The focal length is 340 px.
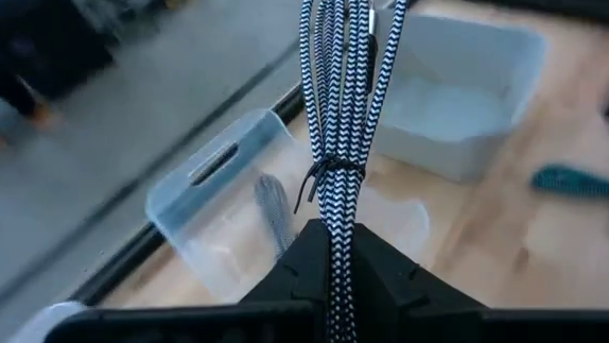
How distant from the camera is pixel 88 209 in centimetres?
156.4

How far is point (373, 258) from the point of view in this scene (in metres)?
0.079

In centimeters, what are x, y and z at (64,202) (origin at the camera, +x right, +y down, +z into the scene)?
(-112.8, 14.5, 161.7)

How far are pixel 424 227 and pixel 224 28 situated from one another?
90.12 inches

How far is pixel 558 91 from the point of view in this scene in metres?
0.353

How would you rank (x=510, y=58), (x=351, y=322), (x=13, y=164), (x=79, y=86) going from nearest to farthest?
1. (x=351, y=322)
2. (x=510, y=58)
3. (x=13, y=164)
4. (x=79, y=86)

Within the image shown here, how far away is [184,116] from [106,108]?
0.527m

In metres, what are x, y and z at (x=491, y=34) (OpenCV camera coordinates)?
(0.175, -0.128, 0.318)

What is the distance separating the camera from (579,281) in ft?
0.811

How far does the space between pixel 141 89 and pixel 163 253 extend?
1.968m

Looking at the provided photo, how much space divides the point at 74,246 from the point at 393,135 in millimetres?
1636

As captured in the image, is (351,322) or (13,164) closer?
(351,322)

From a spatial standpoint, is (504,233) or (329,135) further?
(504,233)

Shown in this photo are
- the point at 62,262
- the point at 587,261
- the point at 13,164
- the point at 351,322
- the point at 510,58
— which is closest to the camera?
the point at 351,322

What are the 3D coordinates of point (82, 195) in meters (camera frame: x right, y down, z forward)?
(-1.044, 0.115, 1.619)

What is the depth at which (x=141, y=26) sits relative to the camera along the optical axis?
2.454m

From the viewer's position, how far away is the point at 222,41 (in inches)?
85.61

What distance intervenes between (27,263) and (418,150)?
1754 mm

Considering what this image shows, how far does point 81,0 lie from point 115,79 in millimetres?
523

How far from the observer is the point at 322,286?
6.6cm

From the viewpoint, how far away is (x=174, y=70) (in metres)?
2.095

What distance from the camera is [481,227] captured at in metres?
0.288

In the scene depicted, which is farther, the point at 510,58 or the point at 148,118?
the point at 148,118
